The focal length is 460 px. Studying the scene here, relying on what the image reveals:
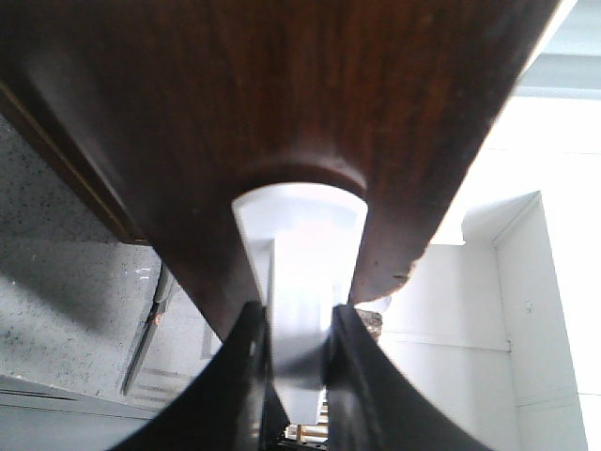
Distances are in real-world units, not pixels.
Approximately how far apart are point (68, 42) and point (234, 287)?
0.289 ft

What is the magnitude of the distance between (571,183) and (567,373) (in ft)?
1.555

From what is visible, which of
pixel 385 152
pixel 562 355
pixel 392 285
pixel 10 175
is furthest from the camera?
pixel 562 355

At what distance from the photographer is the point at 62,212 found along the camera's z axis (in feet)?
1.004

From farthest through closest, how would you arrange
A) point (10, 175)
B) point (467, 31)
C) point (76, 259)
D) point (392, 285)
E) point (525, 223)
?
point (525, 223)
point (76, 259)
point (10, 175)
point (392, 285)
point (467, 31)

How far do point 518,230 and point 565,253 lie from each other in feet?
0.586

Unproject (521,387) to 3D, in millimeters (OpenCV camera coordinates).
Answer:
(612, 507, 1290)

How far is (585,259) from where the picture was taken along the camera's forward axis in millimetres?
1182

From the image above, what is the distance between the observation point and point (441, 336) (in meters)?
1.405

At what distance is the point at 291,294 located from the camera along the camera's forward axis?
0.326 feet

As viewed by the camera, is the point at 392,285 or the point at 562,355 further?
the point at 562,355

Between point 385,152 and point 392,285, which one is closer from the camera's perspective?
point 385,152

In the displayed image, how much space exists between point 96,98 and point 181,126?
0.054 ft

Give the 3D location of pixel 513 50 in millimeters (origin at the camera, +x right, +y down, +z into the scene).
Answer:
(34, -25, 75)

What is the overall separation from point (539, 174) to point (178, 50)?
4.227 feet

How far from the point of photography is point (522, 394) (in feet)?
4.224

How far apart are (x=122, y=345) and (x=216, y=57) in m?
0.390

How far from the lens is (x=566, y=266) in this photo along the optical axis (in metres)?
1.179

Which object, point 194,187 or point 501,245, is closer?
point 194,187

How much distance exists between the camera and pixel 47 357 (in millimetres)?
298

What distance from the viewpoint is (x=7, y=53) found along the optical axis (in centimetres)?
8.3

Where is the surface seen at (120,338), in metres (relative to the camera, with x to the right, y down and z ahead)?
(-0.158, 0.117, 0.405)

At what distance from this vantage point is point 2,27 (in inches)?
3.12
